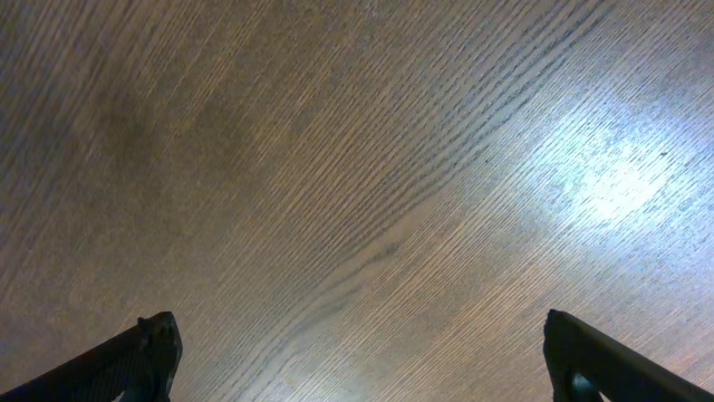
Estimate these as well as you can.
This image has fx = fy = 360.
Question: Which is nearer to the camera, would you say: the spot at pixel (584, 369) or the spot at pixel (432, 292)?
Answer: spot at pixel (584, 369)

Question: Which of the two, the spot at pixel (355, 179) or the spot at pixel (377, 317), is further from the camera?
Answer: spot at pixel (377, 317)

Question: what is distance of the spot at pixel (417, 219) to the camera
(in inches)
Answer: 8.5

Question: The spot at pixel (613, 126) from the spot at pixel (584, 369), distance? (in inches)
Answer: 6.9

Question: Estimate the real-world distance between the spot at pixel (348, 270) and the spot at pixel (377, 317). (in inches)
Answer: 1.6

Question: What distance separates the spot at pixel (613, 126) from the camera? (in inches)
Answer: 7.9

Question: Quick one: depth of the spot at pixel (348, 270)? (in inches)
Answer: 8.9

